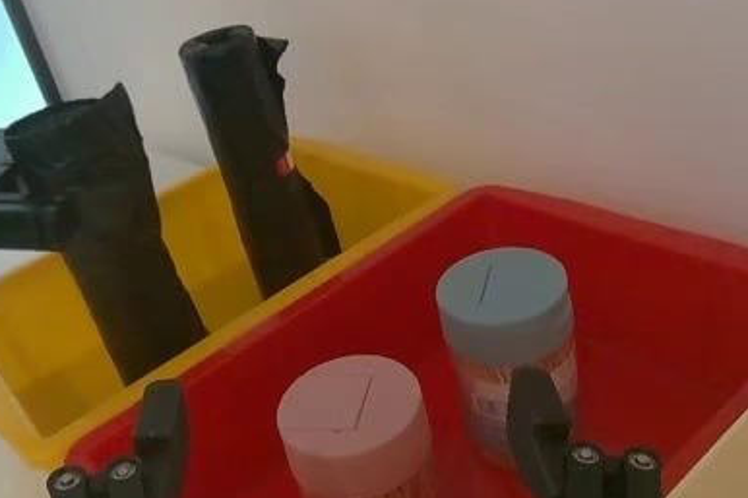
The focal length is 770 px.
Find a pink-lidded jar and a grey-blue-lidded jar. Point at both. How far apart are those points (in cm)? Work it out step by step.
Pink-lidded jar: at (355, 427), depth ≈ 24.2 cm
Grey-blue-lidded jar: at (504, 303), depth ≈ 27.6 cm
Difference across the image ≈ 6.7 cm
Depth difference = 27.6 - 24.2 = 3.4 cm
Straight-line distance = sqrt(difference across the image^2 + depth difference^2) = sqrt(6.7^2 + 3.4^2) = 7.5 cm
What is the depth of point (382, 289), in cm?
35.3
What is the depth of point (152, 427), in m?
0.158
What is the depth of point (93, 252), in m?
0.345
